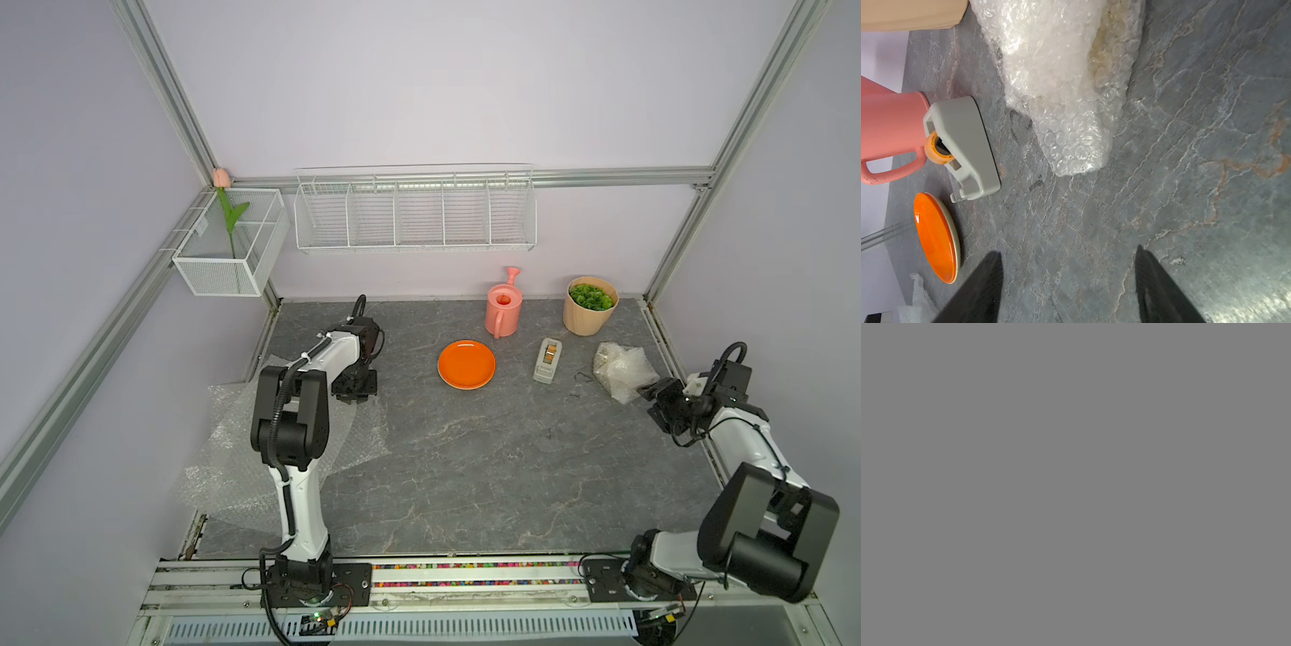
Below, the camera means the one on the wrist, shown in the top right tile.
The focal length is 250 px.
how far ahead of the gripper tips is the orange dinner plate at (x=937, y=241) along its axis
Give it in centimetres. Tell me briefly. Close to 24.7 cm.
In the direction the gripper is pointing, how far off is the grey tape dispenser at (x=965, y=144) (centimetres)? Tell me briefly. Approx. 18.1 cm.
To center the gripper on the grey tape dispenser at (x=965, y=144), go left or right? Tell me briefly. I'd say left.
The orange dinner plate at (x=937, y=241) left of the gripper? yes
